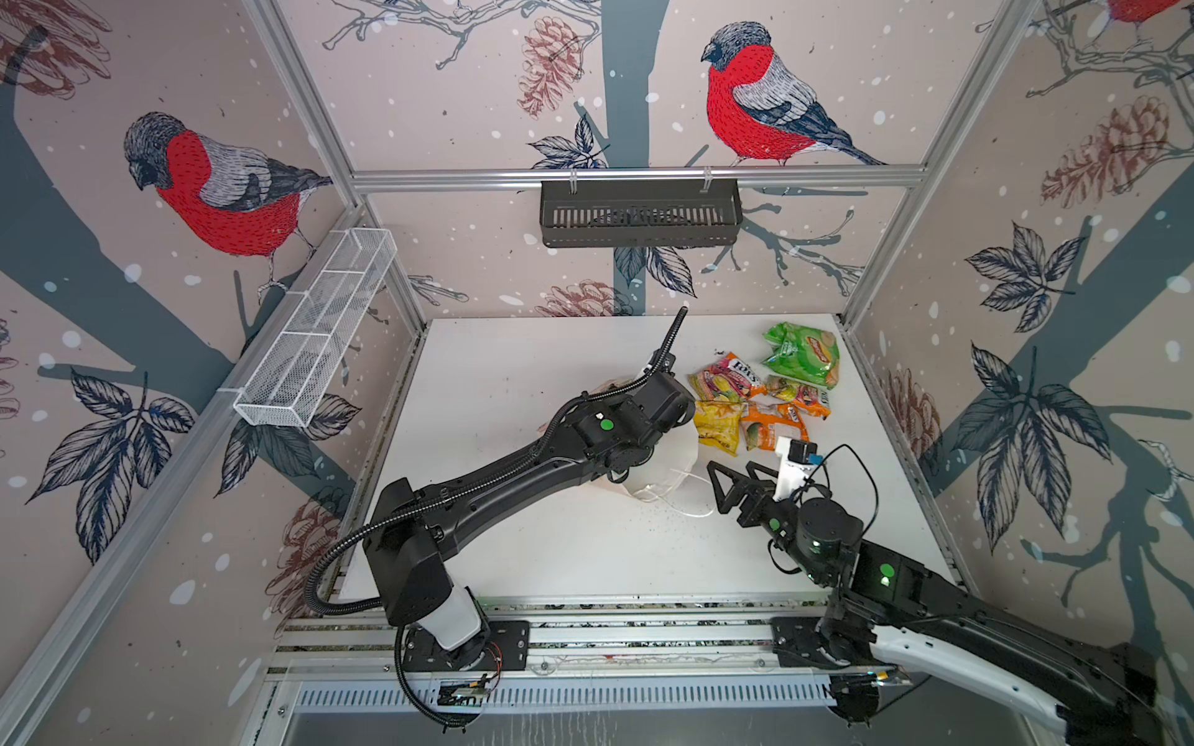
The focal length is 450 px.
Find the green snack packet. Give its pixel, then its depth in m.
(810, 353), 1.043 m
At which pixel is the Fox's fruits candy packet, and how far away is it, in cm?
(732, 378), 106.2 cm
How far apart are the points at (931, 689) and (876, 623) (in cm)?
31.9
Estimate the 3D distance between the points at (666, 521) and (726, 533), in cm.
11.6
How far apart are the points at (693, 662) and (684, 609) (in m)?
0.084
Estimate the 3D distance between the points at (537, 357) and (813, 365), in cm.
66.7
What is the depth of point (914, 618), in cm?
51.5
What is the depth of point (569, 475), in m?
0.489
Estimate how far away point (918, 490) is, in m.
0.966
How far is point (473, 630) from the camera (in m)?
0.620
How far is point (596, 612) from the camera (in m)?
0.806
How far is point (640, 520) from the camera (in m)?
0.881
